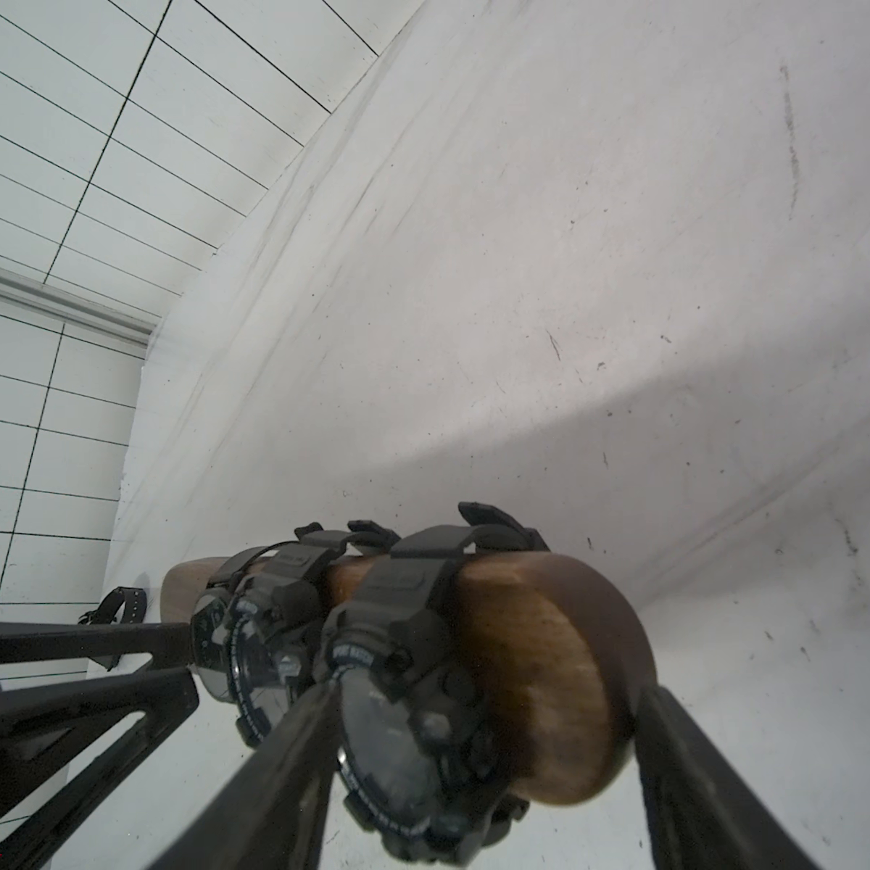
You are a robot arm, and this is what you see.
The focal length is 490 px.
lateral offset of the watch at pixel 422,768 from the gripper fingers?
Left by 1.4 cm
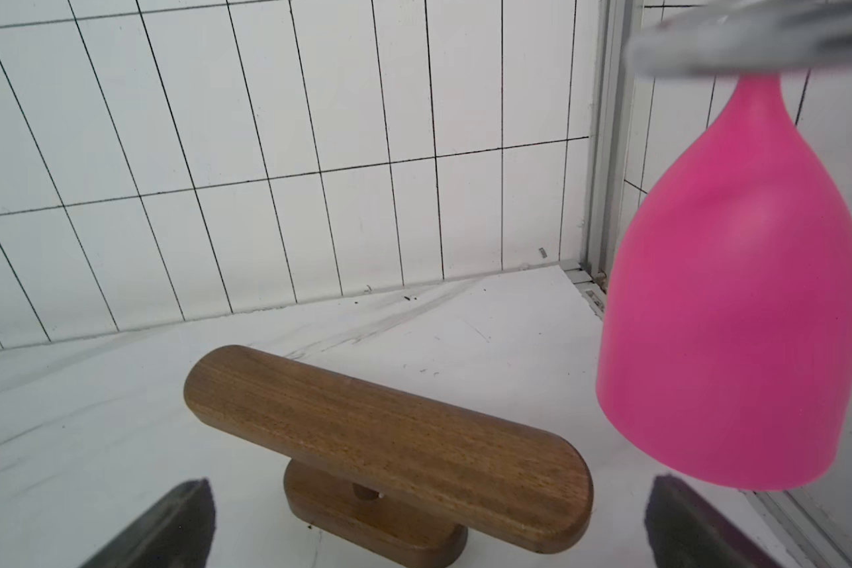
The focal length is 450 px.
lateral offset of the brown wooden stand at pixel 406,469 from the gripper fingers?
Left by 1.1 cm
